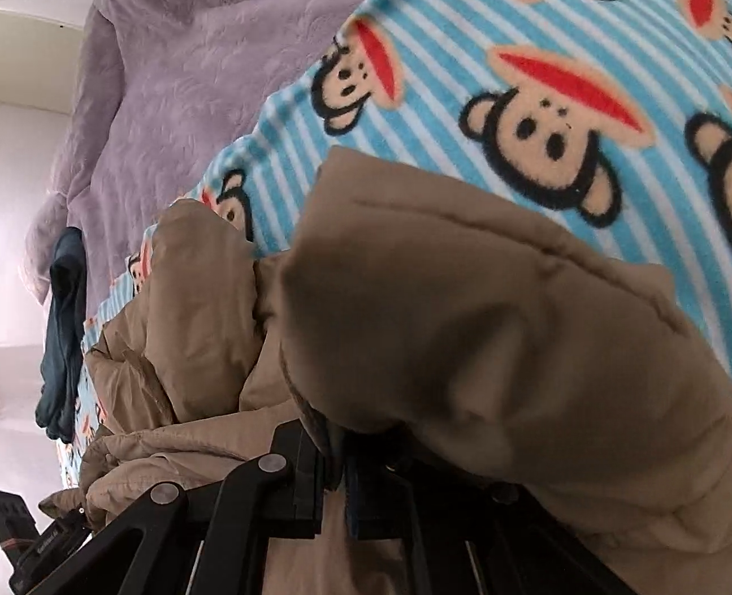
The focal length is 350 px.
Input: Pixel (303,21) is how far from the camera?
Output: about 209 millimetres
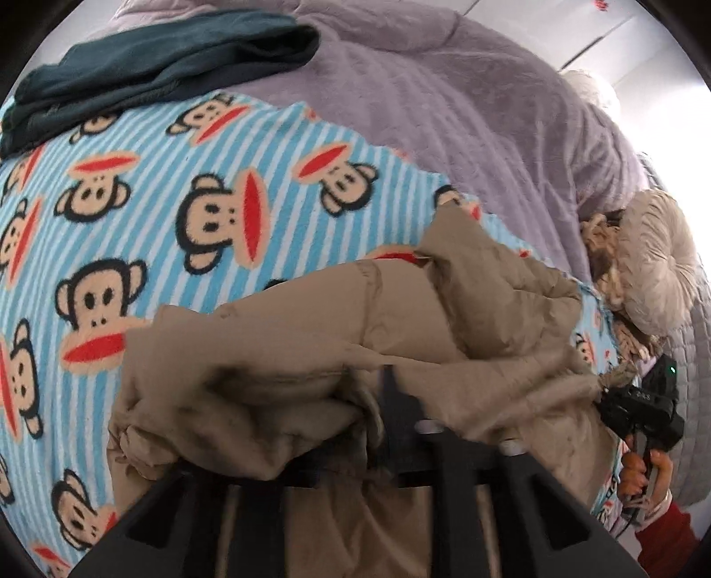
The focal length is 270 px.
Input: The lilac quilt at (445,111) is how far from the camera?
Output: about 378 millimetres
